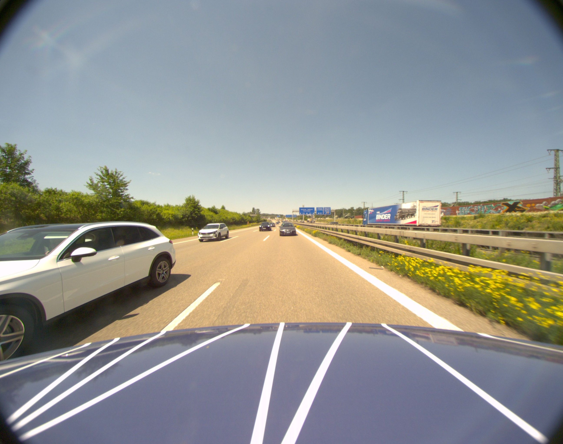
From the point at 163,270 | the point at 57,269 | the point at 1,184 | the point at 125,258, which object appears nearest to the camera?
the point at 57,269

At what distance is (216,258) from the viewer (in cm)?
950

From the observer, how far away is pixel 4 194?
15667 mm

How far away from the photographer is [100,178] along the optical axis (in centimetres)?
2544

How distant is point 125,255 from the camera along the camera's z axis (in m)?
3.97

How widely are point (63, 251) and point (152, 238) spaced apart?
155cm

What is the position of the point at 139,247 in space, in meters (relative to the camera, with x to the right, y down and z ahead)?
(-3.53, 0.57, 4.90)

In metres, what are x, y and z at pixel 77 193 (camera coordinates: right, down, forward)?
(-22.57, -3.39, 21.73)

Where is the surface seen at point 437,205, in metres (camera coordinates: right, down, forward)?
(16.00, -1.90, 20.37)

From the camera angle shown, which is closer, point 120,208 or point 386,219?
point 120,208

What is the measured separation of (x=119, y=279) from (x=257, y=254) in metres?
6.78

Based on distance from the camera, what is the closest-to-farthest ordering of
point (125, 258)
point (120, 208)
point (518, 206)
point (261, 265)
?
point (125, 258), point (261, 265), point (120, 208), point (518, 206)

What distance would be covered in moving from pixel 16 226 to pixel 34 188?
3856mm

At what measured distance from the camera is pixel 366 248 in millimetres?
9503

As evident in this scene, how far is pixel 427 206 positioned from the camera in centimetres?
2139

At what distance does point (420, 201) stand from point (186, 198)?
43.4 metres

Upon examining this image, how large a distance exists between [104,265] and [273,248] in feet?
30.5

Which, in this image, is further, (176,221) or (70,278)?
(176,221)

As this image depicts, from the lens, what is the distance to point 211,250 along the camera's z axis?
40.2ft

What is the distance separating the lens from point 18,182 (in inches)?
701

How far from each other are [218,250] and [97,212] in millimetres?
21571

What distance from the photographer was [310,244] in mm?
13429

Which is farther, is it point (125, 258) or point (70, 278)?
point (125, 258)
